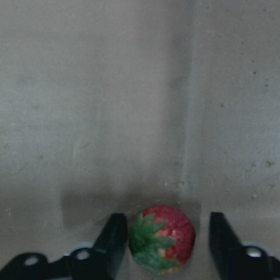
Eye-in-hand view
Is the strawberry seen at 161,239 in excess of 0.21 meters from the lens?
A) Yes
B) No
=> B
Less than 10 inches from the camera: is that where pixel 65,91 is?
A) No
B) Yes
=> B
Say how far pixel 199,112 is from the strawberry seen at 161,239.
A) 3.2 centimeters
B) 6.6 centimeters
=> B
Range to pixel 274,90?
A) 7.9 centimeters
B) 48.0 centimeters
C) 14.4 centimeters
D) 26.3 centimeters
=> C
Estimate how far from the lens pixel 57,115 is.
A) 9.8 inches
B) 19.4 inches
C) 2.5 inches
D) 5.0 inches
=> D
